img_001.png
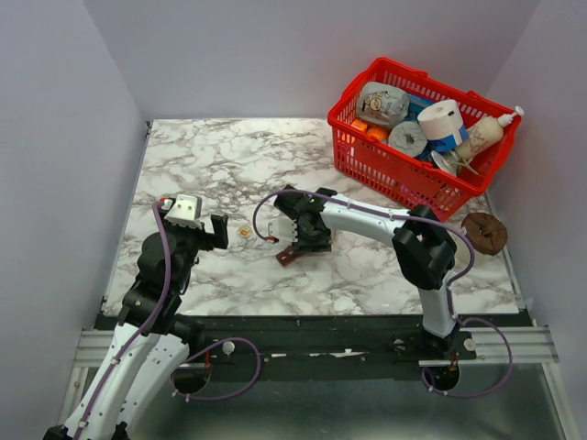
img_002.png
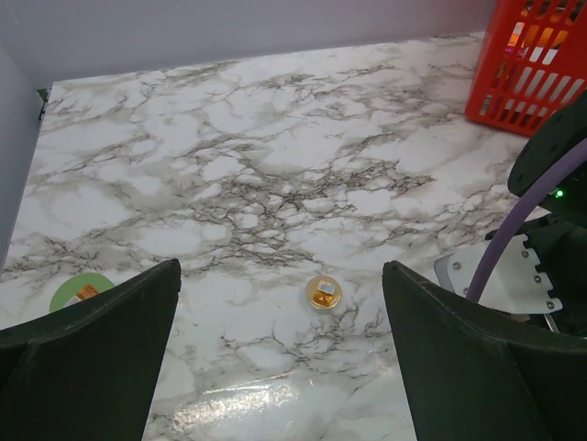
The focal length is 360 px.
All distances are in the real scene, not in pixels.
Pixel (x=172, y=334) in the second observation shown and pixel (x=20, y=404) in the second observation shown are 33.2 centimetres apart.
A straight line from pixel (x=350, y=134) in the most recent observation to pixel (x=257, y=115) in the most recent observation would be 14.7 centimetres long.
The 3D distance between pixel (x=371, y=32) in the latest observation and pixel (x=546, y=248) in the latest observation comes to 53.5 centimetres.
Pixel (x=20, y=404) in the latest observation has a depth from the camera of 6.4 centimetres.
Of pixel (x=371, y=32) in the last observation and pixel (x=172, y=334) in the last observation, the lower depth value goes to pixel (x=172, y=334) in the last observation.
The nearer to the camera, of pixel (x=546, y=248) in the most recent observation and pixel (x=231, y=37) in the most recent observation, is pixel (x=546, y=248) in the most recent observation.
